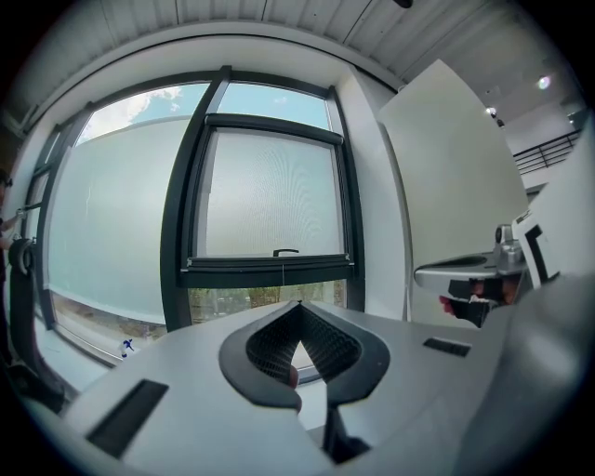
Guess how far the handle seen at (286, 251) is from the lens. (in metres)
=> 0.687
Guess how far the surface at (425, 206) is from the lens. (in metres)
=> 0.396
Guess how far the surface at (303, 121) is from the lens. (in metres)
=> 0.845
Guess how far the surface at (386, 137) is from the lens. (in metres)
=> 0.548
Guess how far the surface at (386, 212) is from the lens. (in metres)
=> 0.582
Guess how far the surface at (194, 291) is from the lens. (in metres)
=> 0.560
